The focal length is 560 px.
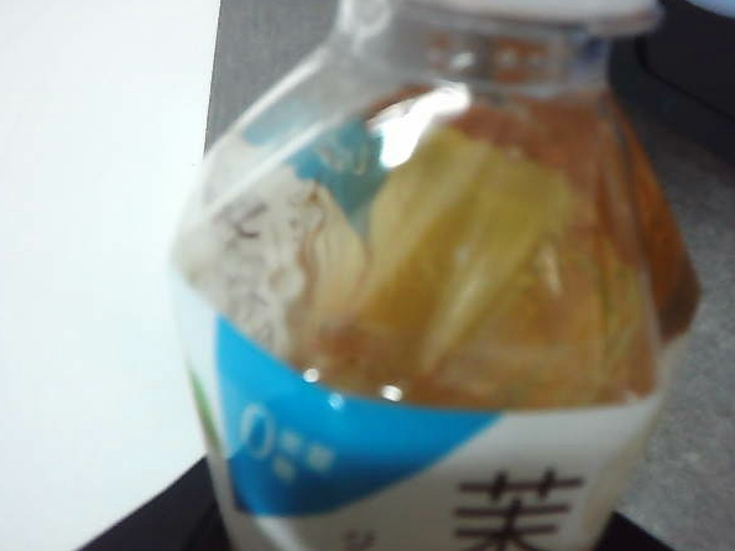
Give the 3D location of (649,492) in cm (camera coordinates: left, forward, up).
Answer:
(-12.5, 24.9, -9.6)

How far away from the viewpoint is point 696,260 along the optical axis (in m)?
0.221

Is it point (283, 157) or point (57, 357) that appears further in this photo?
point (57, 357)

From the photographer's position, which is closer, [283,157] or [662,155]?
[662,155]

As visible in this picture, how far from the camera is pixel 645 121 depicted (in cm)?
23.1

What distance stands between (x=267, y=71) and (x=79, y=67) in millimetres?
183

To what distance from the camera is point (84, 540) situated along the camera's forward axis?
61.7cm

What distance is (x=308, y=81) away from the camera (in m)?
0.380

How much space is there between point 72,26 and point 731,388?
22.41 inches

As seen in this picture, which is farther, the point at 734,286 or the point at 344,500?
the point at 734,286

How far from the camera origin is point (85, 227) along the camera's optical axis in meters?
0.603

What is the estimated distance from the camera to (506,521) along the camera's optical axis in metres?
0.086

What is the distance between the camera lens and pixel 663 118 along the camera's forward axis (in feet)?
0.727

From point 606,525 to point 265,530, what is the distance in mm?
54

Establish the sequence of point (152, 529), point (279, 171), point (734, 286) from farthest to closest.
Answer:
point (279, 171), point (734, 286), point (152, 529)

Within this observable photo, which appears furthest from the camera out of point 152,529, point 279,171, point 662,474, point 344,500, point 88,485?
point 88,485

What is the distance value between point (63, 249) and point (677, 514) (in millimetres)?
580

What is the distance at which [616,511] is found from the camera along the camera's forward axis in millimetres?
261

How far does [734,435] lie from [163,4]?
561 mm

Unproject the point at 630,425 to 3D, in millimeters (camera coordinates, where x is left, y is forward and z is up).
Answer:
(-134, 286, -76)

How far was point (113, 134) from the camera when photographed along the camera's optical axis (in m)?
0.586

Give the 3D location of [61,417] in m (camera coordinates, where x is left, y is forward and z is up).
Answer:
(0.322, 0.593, -0.150)

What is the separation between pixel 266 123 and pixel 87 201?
1.077 ft
